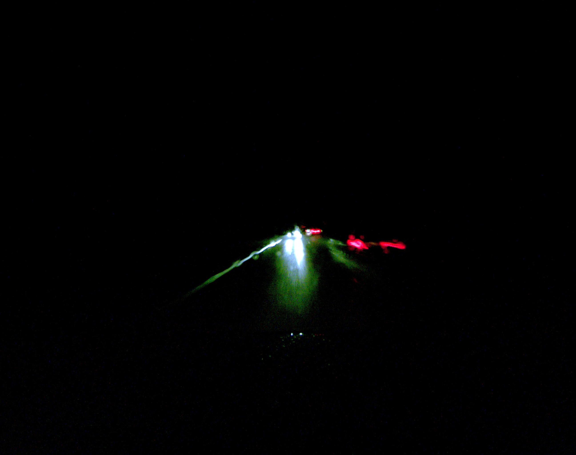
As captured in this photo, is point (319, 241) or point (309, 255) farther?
point (319, 241)

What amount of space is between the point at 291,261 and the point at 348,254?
10.6 feet

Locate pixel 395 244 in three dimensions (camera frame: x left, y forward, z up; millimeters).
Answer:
(-3204, 6091, -443)

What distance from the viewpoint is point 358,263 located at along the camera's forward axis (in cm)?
725

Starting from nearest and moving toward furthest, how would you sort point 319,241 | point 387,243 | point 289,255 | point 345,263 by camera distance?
1. point 387,243
2. point 345,263
3. point 289,255
4. point 319,241

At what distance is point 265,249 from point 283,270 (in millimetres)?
8683

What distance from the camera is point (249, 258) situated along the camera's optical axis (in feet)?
37.0

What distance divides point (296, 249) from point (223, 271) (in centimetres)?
881

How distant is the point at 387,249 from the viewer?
20.4ft

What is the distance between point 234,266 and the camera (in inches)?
351

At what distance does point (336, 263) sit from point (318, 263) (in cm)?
81

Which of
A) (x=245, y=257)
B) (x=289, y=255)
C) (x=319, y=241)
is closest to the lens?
(x=245, y=257)

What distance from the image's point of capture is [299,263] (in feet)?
31.7

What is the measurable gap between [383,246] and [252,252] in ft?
28.5

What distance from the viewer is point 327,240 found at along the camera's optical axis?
25.6 meters

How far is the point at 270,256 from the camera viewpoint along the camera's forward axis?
12.7m

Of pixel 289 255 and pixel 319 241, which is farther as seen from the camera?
pixel 319 241

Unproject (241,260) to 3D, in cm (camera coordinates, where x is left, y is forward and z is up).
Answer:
(239, 1010, -152)

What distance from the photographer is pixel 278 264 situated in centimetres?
958

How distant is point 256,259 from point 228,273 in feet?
11.7

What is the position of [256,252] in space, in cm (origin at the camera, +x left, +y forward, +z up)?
(215, 1343, -153)

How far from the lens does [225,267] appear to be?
8.04m
